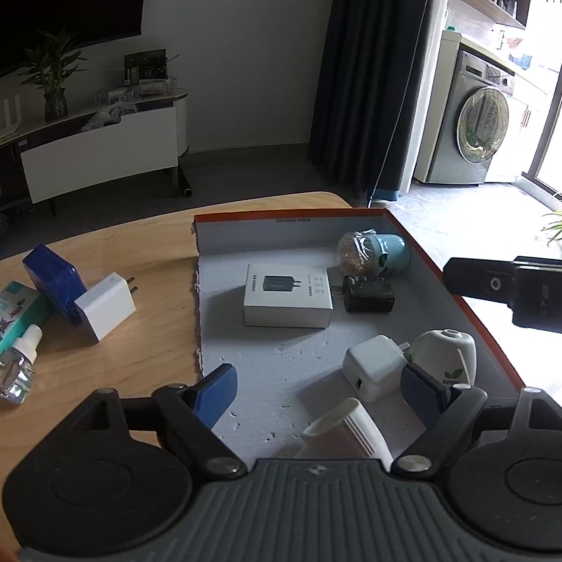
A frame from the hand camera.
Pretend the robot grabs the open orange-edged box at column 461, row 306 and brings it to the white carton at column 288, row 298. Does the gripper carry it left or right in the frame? left
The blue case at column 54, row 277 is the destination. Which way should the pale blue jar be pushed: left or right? left
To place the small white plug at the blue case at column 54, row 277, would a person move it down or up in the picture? up
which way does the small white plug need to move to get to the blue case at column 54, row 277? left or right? left
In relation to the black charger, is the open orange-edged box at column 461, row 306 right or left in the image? right
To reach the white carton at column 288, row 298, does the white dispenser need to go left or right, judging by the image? left
